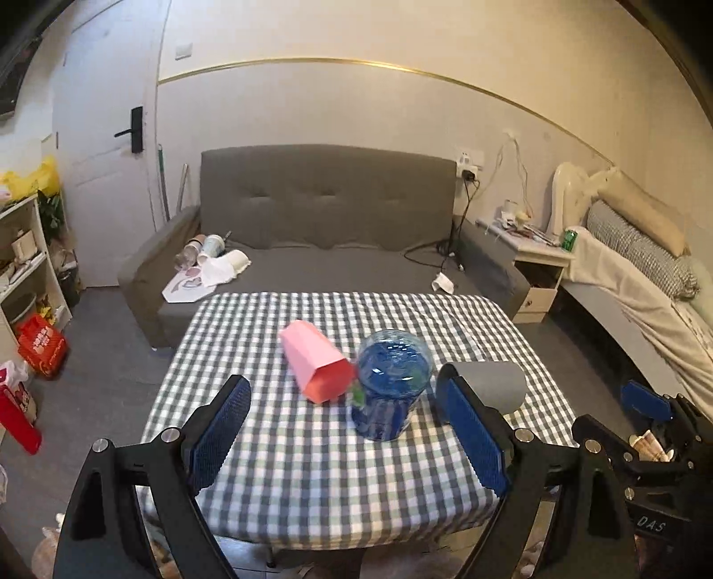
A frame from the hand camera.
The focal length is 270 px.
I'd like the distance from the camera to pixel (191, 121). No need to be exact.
0.91 m.

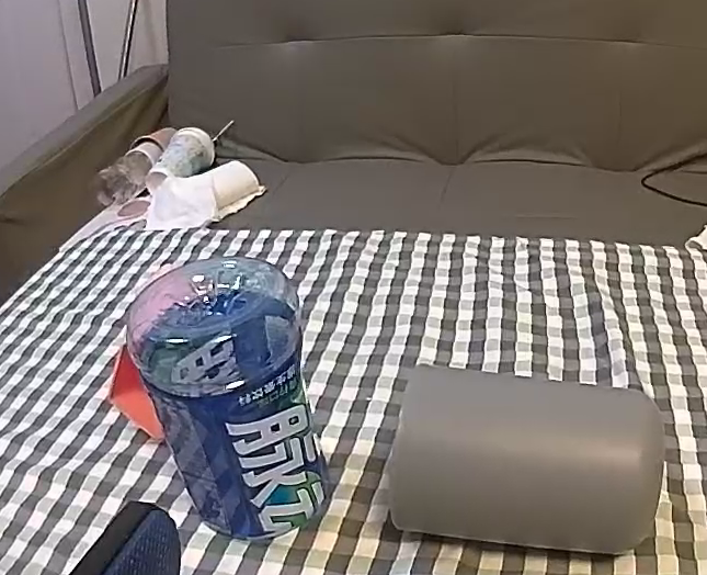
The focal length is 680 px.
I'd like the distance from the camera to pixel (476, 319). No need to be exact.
0.41 m.

